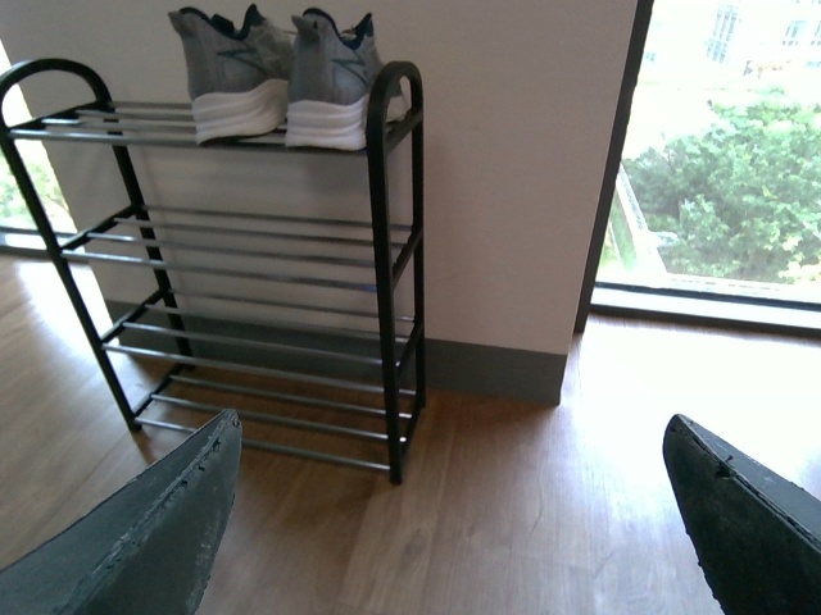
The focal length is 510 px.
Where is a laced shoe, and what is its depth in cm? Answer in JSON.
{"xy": [338, 64], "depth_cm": 48.2}
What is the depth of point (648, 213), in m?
1.115
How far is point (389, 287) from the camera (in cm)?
57.6
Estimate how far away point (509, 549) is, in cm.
68.3
